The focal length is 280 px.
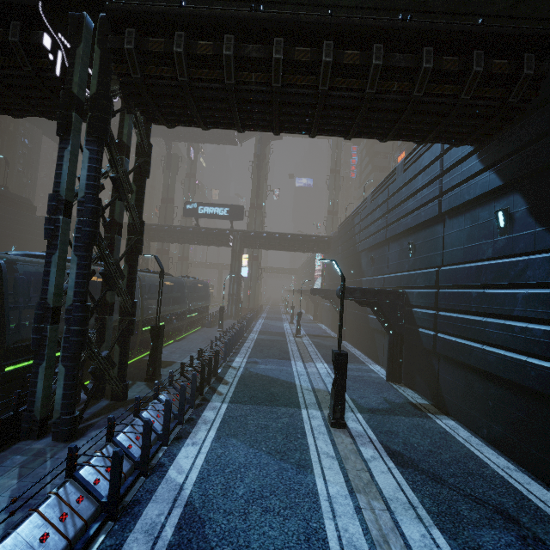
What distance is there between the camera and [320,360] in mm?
18344

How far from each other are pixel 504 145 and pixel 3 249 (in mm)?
45851

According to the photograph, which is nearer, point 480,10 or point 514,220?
point 480,10

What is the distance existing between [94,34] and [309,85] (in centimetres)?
709

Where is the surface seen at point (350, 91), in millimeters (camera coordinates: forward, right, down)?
(7941, 2171, -5298)

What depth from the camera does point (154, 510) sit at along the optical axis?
5383 mm

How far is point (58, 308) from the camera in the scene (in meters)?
7.70

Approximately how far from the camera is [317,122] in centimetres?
906

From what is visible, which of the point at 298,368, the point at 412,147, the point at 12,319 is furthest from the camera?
the point at 412,147

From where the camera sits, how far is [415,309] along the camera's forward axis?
1373 centimetres

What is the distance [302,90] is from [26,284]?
10.8m

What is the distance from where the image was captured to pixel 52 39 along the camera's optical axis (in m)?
8.00

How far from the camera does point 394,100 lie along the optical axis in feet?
26.5

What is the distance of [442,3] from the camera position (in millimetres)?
7070

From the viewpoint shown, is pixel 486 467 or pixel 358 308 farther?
pixel 358 308

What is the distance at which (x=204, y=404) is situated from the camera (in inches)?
406

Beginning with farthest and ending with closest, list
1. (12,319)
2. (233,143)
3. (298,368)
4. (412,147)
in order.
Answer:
(233,143), (412,147), (298,368), (12,319)

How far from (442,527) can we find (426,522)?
27cm

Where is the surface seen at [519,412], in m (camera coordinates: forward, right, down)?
(7.86, 6.99, 3.92)

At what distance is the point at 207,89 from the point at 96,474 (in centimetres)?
993

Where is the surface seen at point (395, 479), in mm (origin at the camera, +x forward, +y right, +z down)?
(6793, 2983, 5063)

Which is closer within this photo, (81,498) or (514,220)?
(81,498)

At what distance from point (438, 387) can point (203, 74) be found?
14.3 m
